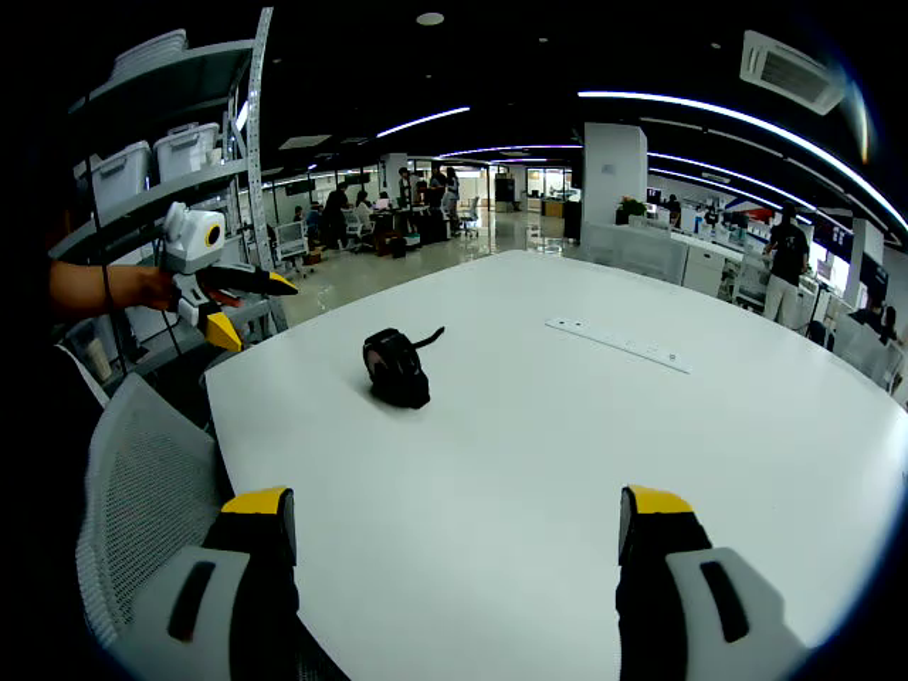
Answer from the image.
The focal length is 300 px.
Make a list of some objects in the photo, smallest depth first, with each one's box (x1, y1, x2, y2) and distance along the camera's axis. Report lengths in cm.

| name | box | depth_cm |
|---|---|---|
| black tape measure | [363, 326, 444, 409] | 36.1 |
| white ruler | [545, 318, 692, 375] | 46.4 |
| gray mesh chair | [580, 223, 688, 285] | 89.9 |
| white cabinet | [682, 245, 725, 297] | 207.3 |
| gray mesh chair | [342, 209, 375, 253] | 479.7 |
| gray mesh chair | [458, 197, 480, 237] | 524.1 |

